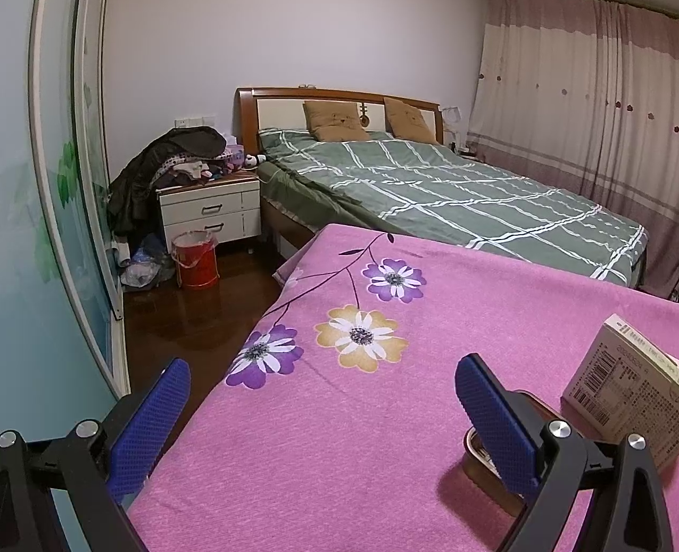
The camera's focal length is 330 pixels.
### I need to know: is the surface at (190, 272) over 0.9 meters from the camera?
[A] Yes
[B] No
A

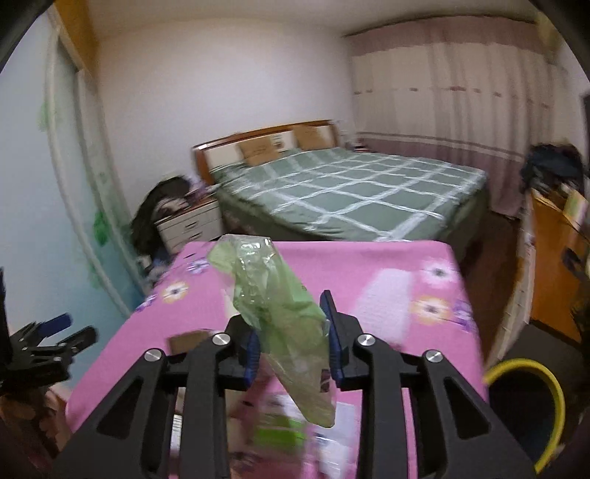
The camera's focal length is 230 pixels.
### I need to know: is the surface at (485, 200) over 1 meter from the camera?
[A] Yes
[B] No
A

